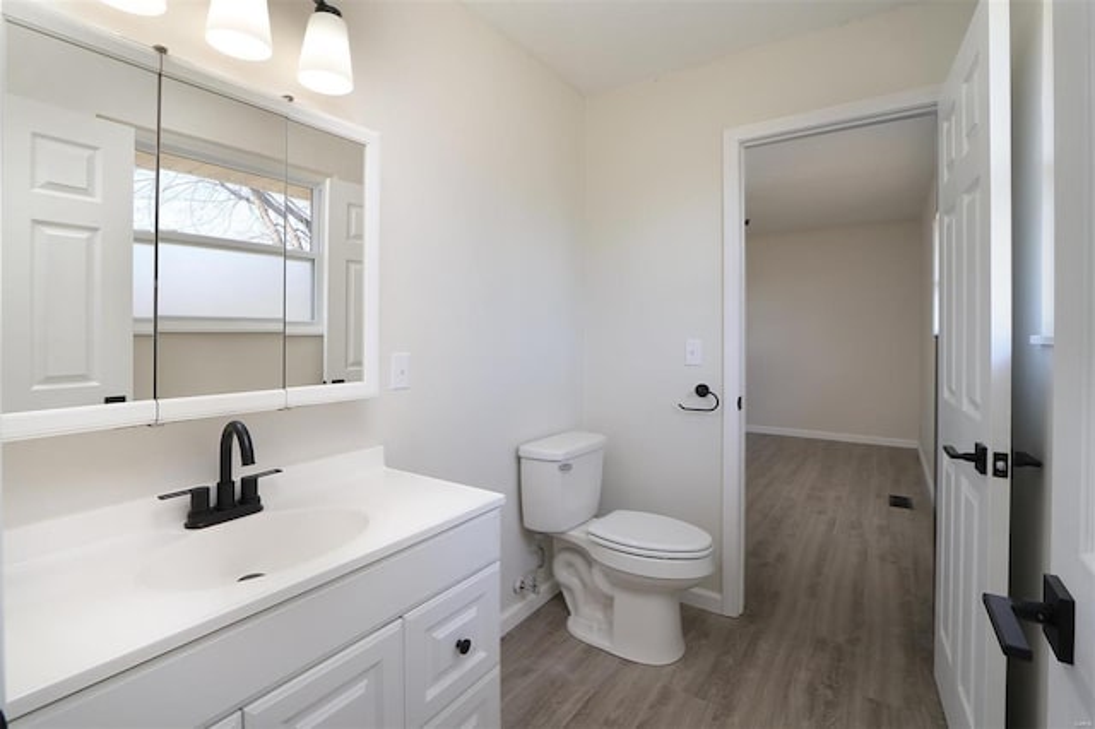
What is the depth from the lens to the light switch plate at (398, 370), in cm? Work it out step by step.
Opposite edges: (400, 351), (399, 389)
True size parallel to the image plane: about 12.3 cm
Apparent size = sqrt((400 - 399)^2 + (389 - 351)^2) = 38 px
Focal length: about 530 px
Depth = focal length * true size / apparent size = 530 * 12.3 / 38 = 171.6 cm
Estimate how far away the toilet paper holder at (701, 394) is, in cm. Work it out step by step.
Opposite edges: (677, 403), (720, 403)
True size parallel to the image plane: about 19.1 cm
Apparent size = 720 - 677 = 43 px
Depth = focal length * true size / apparent size = 530 * 19.1 / 43 = 235.4 cm
